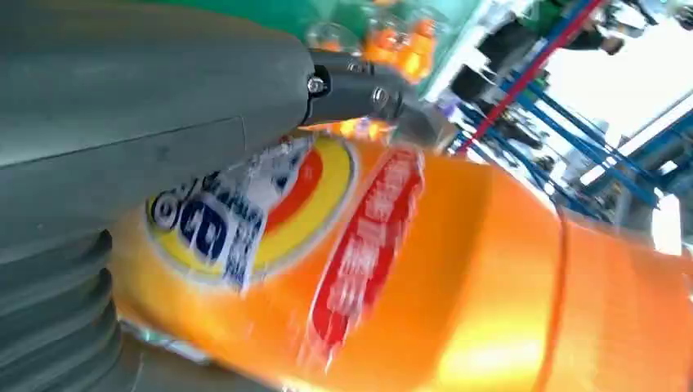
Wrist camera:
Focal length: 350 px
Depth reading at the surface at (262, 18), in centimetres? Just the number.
34.5
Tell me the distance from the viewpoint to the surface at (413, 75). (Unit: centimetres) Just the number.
58.7
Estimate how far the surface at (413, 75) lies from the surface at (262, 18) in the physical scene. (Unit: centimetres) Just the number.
31.0
